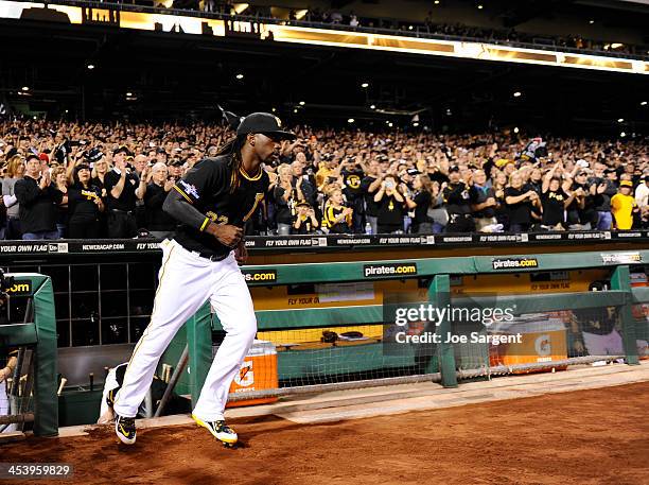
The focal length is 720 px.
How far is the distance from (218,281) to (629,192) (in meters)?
11.1

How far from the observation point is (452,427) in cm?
468

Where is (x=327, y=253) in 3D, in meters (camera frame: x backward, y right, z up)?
(-9.59, 0.04, -0.14)

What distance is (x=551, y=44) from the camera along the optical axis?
27.9 meters

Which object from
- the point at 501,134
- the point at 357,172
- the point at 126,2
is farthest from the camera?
the point at 501,134

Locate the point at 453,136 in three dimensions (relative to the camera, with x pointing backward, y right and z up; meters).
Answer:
(-24.69, 4.42, 3.64)

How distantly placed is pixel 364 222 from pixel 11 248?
5823mm

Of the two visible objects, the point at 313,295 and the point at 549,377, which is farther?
the point at 313,295

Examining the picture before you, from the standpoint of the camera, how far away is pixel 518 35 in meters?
28.5

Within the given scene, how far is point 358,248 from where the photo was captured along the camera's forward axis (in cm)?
974

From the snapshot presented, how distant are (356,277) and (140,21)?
1525 cm

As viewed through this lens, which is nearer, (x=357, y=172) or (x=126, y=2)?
(x=357, y=172)

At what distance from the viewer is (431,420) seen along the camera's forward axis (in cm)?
491

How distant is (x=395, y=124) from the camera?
28797 mm

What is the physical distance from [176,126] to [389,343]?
49.5 feet

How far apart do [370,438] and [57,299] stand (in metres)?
4.95

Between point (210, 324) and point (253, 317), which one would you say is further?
point (210, 324)

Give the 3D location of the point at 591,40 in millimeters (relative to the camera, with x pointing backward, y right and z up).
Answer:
(-30562, 11323, 8554)

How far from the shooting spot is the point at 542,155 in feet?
64.7

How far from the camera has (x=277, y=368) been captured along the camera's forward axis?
6.30m

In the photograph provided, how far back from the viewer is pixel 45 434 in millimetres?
4582

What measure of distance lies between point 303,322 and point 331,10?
2309 cm

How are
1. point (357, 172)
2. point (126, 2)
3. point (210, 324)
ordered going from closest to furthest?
point (210, 324), point (357, 172), point (126, 2)
